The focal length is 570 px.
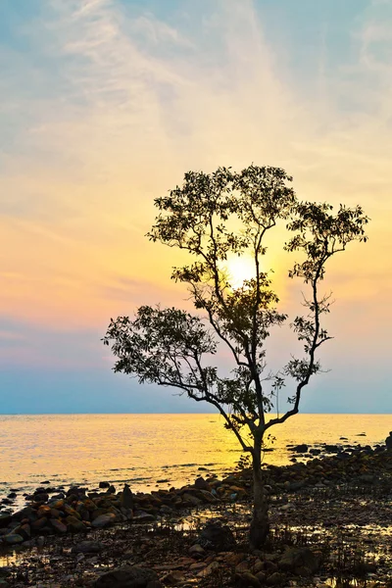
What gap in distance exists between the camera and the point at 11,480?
6022 cm

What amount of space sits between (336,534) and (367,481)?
22433mm

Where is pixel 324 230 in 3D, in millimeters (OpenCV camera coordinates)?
(4818, -2363, 21234)

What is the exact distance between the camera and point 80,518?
31.2 metres

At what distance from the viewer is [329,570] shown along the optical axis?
1792 centimetres

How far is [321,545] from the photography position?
21391 millimetres

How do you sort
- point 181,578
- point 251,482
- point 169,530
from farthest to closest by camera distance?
point 251,482 > point 169,530 > point 181,578

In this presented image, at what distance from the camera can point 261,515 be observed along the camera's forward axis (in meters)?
20.9

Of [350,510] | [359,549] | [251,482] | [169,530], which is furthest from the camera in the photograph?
[251,482]

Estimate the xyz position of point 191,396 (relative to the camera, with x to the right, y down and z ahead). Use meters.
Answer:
(-0.17, 3.99, 22.12)

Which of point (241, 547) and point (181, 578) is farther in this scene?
point (241, 547)

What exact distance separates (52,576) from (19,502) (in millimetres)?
27252

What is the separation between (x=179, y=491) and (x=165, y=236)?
23709 millimetres

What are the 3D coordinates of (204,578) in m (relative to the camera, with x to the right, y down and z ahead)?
(0.26, 8.83, 17.61)

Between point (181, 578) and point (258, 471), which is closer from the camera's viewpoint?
point (181, 578)

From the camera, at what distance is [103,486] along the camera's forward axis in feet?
168

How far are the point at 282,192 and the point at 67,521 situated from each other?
801 inches

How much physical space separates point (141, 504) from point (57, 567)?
15.1 meters

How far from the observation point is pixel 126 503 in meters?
34.8

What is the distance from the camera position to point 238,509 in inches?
1357

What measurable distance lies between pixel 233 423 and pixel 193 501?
17.8 m

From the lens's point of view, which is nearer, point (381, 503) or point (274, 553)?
point (274, 553)

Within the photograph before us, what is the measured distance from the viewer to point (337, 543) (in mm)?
22141
